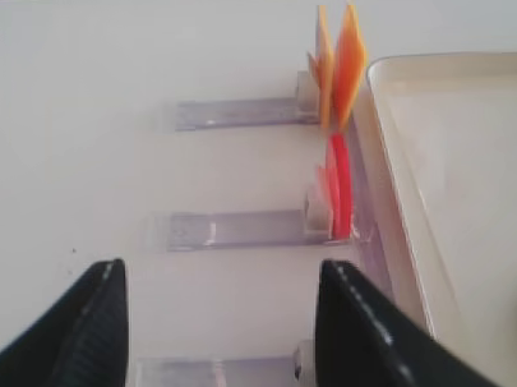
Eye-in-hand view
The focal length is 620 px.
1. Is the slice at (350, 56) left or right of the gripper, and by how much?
4.5in to the right.
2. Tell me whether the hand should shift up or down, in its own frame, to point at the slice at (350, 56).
Down.
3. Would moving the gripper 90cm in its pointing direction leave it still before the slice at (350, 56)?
No.
